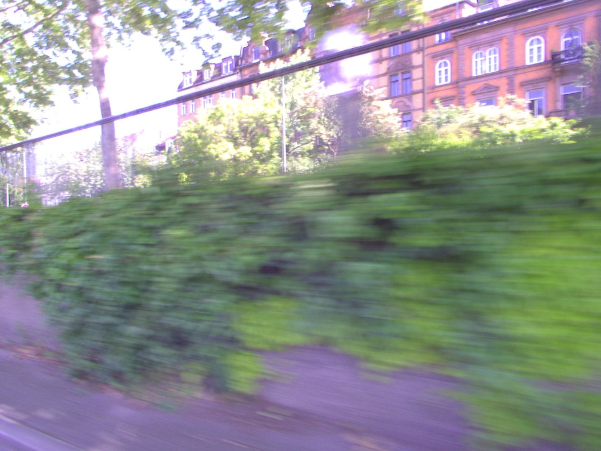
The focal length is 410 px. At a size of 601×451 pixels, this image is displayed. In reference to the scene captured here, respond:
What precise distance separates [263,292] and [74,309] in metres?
1.91

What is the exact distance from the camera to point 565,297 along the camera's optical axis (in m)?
2.28

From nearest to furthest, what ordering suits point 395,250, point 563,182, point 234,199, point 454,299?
point 563,182 < point 454,299 < point 395,250 < point 234,199

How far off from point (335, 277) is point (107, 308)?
2203 millimetres

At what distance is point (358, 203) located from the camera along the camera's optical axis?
273cm

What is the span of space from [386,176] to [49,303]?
3.69 meters

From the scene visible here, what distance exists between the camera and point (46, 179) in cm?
512

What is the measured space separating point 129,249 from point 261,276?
45.0 inches

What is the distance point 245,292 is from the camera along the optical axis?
3433mm

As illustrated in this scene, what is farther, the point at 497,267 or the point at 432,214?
the point at 432,214

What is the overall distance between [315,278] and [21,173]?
493 cm

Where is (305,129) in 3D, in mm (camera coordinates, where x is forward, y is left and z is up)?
(3385, -39, 738)

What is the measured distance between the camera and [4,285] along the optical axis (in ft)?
17.3

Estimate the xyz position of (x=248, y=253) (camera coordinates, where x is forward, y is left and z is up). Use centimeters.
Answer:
(290, 37, -19)

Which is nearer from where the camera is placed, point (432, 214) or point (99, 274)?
point (432, 214)

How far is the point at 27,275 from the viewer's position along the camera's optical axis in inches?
199

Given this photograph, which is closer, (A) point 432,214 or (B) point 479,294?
(B) point 479,294

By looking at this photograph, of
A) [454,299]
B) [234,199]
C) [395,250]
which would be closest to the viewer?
[454,299]

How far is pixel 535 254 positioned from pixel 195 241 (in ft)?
7.20

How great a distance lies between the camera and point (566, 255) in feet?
7.72

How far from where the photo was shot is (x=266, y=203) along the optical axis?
3.23 meters

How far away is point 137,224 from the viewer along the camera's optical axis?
3319mm

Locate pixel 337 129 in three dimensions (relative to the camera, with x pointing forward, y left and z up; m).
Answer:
(3.35, -0.29, 0.73)
